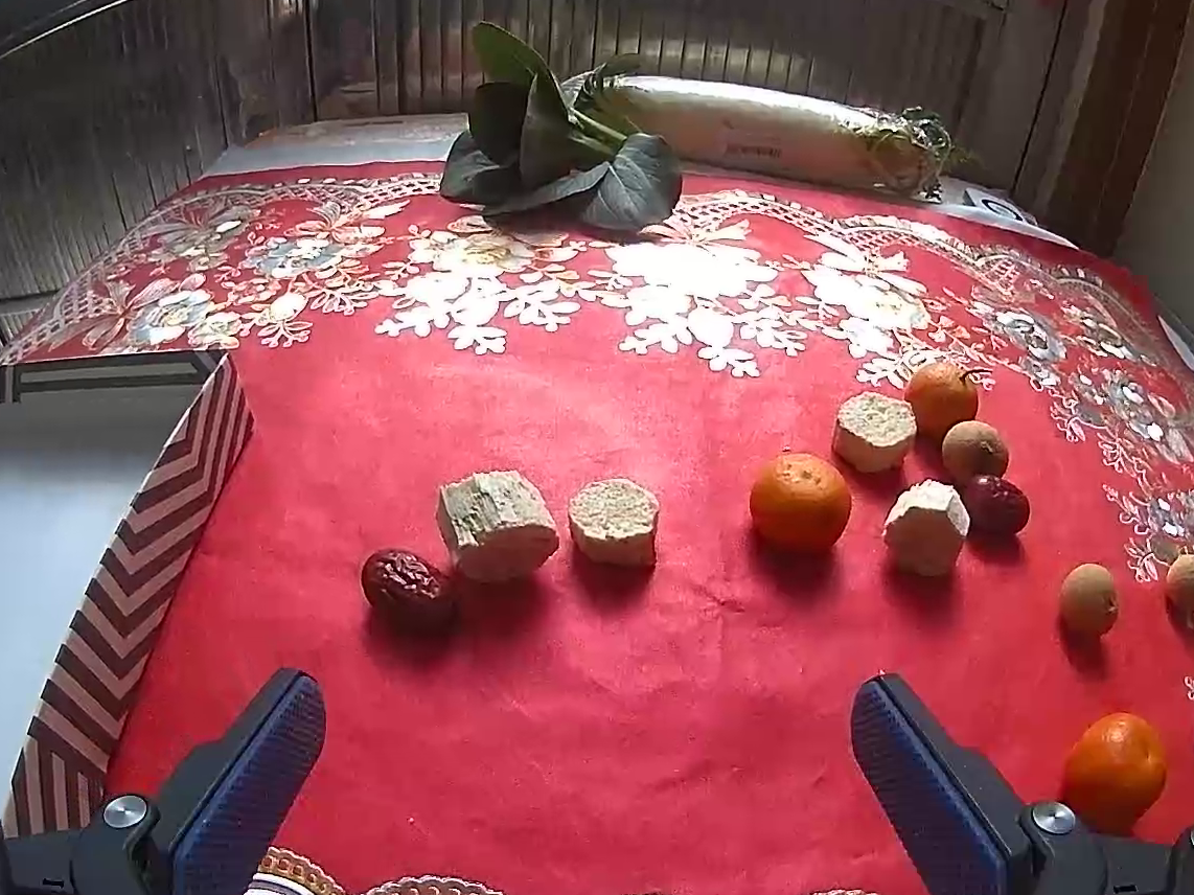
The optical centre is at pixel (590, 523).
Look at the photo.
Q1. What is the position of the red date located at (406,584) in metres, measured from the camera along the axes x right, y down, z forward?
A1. (-0.048, 0.021, 0.165)

